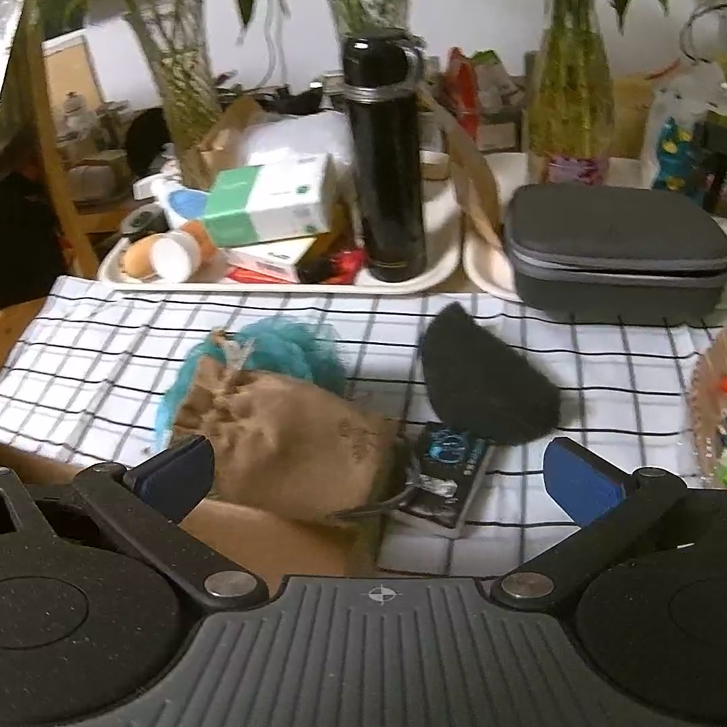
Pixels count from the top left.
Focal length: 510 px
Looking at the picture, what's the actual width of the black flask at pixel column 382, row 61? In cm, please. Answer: 5.7
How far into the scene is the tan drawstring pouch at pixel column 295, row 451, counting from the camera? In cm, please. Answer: 28.7
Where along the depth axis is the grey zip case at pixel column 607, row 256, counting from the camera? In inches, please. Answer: 15.0
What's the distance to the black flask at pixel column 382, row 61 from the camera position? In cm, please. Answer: 36.5
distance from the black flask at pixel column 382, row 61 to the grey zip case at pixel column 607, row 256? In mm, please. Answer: 238
